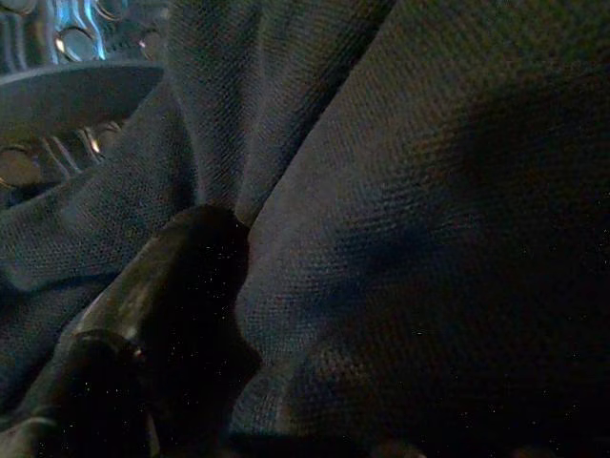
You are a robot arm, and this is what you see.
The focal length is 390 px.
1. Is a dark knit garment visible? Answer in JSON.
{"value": true}
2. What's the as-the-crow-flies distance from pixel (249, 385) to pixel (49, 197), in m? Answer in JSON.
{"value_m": 0.073}
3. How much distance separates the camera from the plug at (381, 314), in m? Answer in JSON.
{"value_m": null}
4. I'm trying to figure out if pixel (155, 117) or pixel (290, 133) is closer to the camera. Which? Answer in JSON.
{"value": "pixel (290, 133)"}
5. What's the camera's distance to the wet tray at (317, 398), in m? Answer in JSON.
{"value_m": null}
